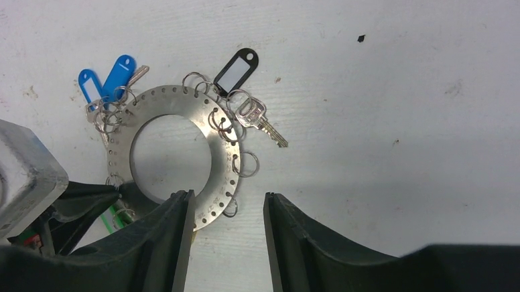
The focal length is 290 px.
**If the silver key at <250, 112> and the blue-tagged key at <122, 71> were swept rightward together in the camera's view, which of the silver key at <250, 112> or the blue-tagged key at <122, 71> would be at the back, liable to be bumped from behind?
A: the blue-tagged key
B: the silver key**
A

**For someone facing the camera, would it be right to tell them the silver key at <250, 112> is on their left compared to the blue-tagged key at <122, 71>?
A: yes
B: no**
A

